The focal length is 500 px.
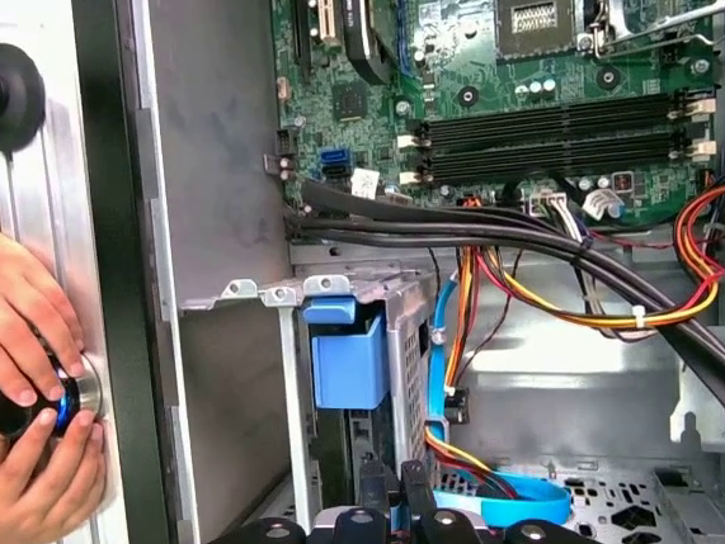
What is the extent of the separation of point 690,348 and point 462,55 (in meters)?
0.20

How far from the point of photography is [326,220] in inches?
10.10

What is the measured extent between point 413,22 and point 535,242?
0.16 m

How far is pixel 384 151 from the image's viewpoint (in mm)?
305

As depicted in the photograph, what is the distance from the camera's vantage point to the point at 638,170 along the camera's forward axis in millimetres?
271

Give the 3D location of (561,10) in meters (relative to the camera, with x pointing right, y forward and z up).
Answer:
(0.109, 0.273, 0.142)

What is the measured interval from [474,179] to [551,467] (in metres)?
0.18

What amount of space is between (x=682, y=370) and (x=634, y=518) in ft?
0.27

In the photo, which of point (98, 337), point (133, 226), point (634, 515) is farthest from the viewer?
point (98, 337)

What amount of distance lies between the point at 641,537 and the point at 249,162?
28.2 centimetres

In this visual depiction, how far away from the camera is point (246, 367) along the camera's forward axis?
27.6 centimetres

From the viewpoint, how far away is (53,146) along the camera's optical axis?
1.309ft

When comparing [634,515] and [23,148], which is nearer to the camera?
[634,515]

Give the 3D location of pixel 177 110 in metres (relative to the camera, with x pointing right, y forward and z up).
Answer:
(-0.085, 0.230, 0.074)

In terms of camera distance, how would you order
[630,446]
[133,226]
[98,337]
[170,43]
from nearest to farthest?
[133,226]
[170,43]
[630,446]
[98,337]

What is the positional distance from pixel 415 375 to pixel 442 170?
5.14 inches

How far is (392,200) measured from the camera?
0.803 feet

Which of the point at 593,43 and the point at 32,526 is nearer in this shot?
the point at 593,43

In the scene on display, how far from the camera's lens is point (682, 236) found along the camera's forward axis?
23.8 centimetres

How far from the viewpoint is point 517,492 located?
204mm

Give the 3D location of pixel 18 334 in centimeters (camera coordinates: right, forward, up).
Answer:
(-25.0, 36.1, -4.5)

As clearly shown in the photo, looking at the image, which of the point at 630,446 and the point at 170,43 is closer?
the point at 170,43

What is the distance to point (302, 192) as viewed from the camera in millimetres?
264
